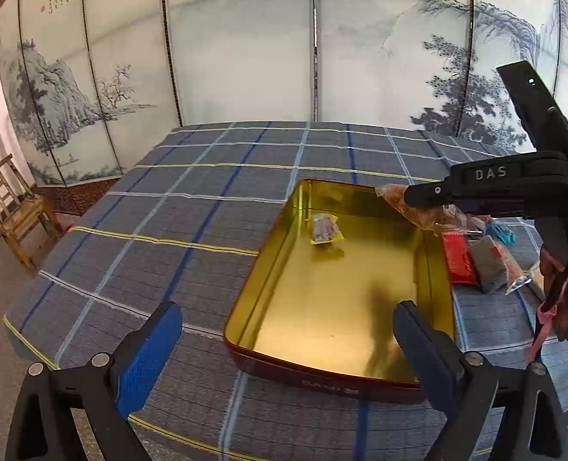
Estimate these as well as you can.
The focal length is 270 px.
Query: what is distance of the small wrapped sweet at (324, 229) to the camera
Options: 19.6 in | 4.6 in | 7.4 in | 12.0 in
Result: 12.0 in
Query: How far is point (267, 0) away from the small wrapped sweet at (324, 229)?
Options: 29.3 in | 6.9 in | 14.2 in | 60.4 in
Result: 29.3 in
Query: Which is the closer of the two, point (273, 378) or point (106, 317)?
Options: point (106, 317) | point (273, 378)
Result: point (273, 378)
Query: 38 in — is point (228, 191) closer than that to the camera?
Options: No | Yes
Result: Yes
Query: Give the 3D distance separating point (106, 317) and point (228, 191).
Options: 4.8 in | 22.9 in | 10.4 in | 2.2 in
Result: 10.4 in
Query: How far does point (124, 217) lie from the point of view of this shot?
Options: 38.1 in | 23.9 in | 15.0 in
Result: 15.0 in
